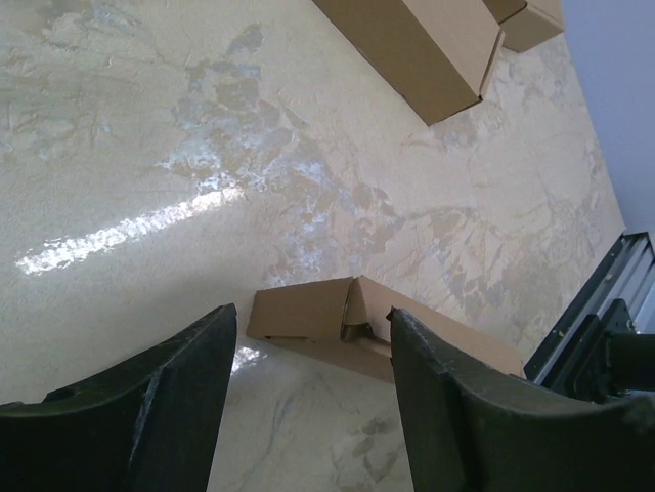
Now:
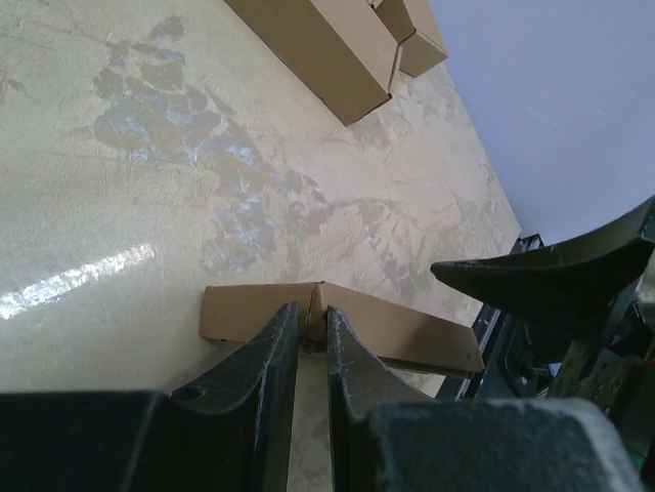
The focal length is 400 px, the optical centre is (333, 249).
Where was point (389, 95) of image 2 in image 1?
[479, 98]
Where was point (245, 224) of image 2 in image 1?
[307, 247]
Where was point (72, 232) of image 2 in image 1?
[146, 267]
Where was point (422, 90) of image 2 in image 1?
[527, 68]
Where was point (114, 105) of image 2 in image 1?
[189, 134]
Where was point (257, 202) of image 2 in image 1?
[322, 222]
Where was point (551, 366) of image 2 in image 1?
[632, 393]
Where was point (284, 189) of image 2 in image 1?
[351, 205]
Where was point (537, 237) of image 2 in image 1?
[645, 235]
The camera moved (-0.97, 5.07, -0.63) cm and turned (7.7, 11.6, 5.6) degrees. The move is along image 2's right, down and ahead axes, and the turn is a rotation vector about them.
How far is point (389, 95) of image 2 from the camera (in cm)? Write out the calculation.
Same point in image 1: (479, 98)
Lens distortion: small
Without the rotation = (479, 98) rotated by (-7.7, -11.6, -5.6) degrees = (377, 154)
Shift in y = 154 - 95 = 59 px
Pixels from centre = 154 - 249 = -95 px
Depth = (focal length * move down - pixels from centre * move ahead) / shift = (400 * 5.07 - (-95) * (-0.63)) / 59 = (2028 - 59.85) / 59 = 1968.15 / 59 = 33.4 cm
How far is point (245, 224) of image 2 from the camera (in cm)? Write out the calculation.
Same point in image 1: (307, 247)
Lens distortion: small
Without the rotation = (307, 247) rotated by (-7.7, -11.6, -5.6) degrees = (225, 309)
Shift in y = 309 - 224 = 85 px
Pixels from centre = 309 - 249 = 60 px
Depth = (focal length * move down - pixels from centre * move ahead) / shift = (400 * 5.07 - 60 * (-0.63)) / 85 = (2028 - (-37.8)) / 85 = 2065.8 / 85 = 24.3 cm
